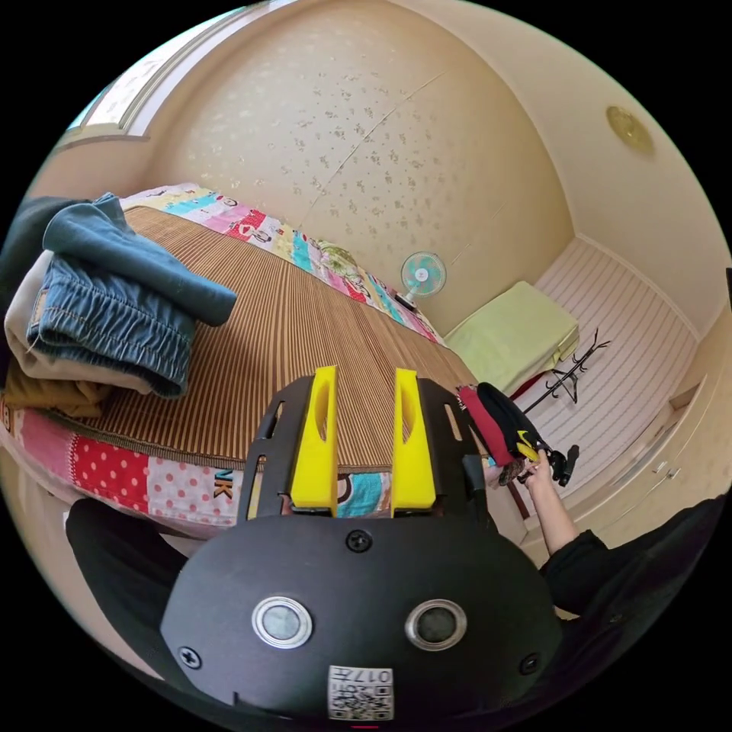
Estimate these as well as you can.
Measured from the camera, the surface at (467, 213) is 1.637 m away.
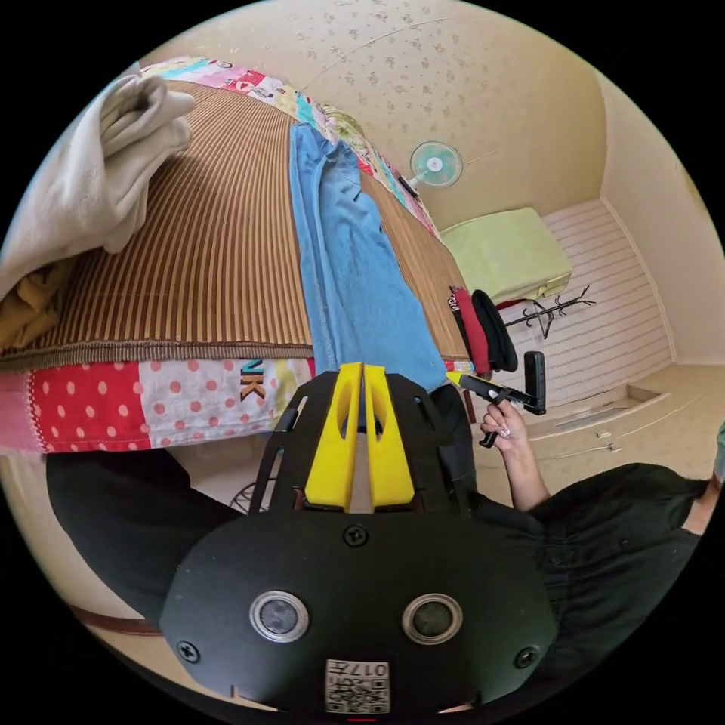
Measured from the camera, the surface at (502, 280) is 2.044 m away.
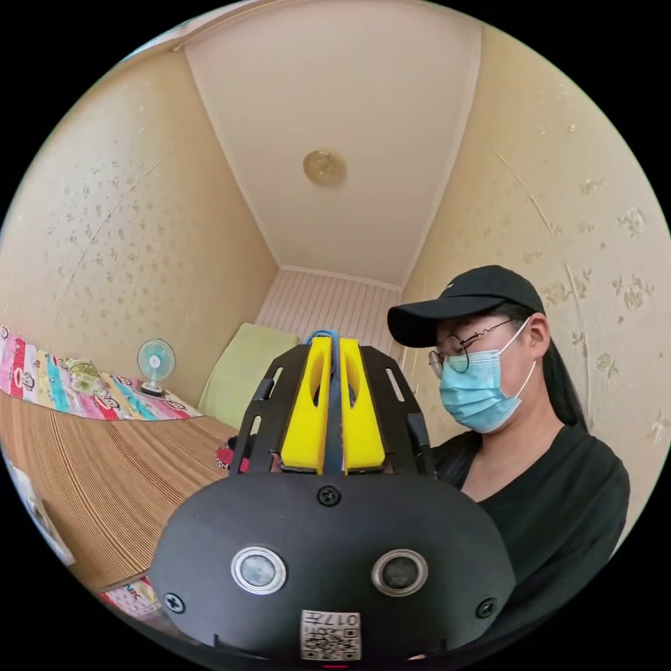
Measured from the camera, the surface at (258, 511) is 0.041 m away.
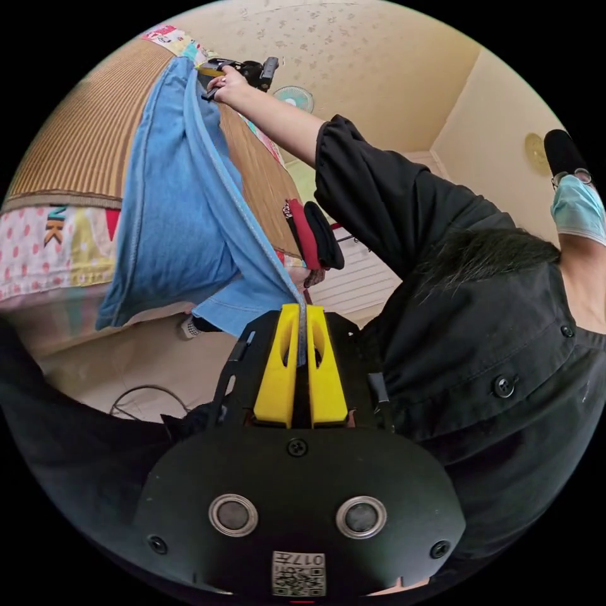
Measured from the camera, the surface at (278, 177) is 1.024 m away.
